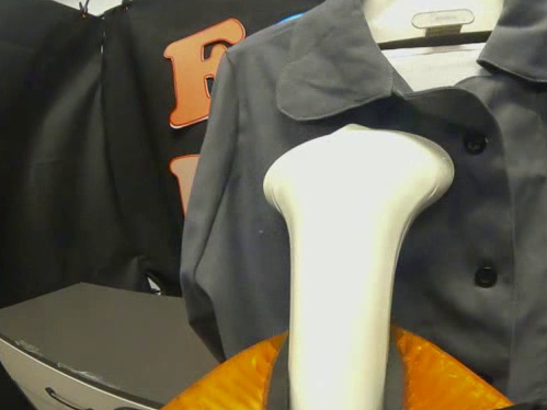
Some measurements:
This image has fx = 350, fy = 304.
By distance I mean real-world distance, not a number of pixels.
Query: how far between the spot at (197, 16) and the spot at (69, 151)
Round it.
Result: 66 cm
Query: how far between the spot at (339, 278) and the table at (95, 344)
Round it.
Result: 46 cm
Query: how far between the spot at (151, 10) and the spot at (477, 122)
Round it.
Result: 131 cm
